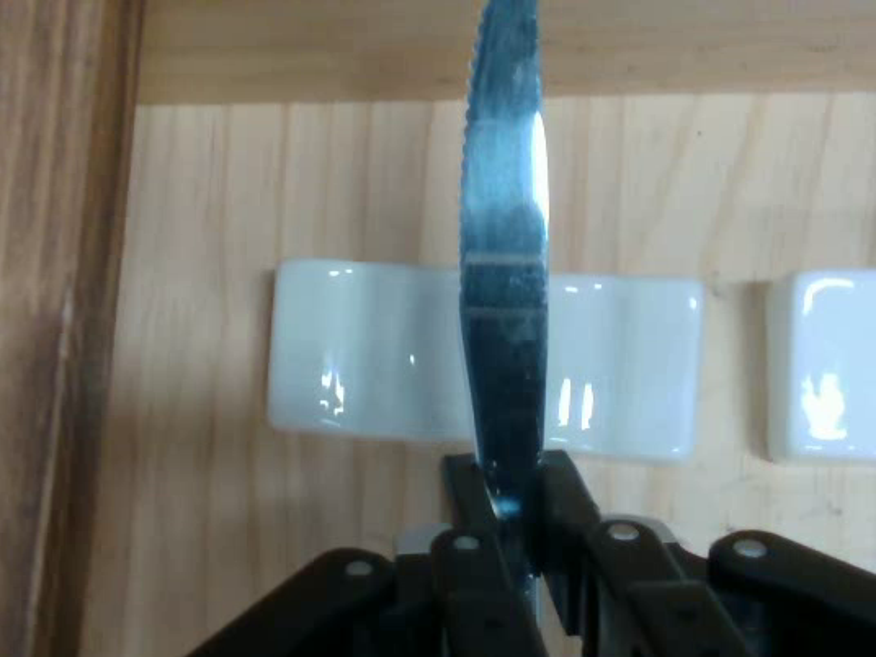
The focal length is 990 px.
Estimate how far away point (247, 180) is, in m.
0.272
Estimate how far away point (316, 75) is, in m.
0.256
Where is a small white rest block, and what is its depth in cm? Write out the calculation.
Pixel: (819, 311)
Endpoints: (821, 272), (821, 460)
Size in the image = 460 - 272 = 188 px
Real size ≈ 4.2 cm
Distance = focal length * real size / size in the image = 990 * 4.2 / 188 = 22.1 cm
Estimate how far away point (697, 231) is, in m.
0.248
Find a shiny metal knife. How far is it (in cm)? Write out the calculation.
Pixel: (504, 303)
Endpoints: (462, 259), (547, 260)
Size in the image = sqrt((547 - 462)^2 + (260 - 259)^2) = 85 px
Real size ≈ 1.4 cm
Distance = focal length * real size / size in the image = 990 * 1.4 / 85 = 16.3 cm
